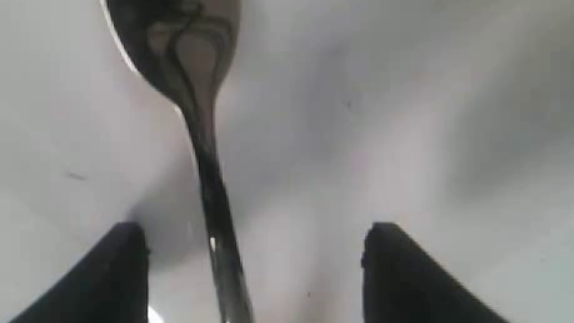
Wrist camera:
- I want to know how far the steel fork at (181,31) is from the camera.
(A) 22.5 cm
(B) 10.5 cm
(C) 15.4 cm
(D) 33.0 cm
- B
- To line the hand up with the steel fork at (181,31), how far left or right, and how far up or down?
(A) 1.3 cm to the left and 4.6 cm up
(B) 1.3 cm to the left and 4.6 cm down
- A
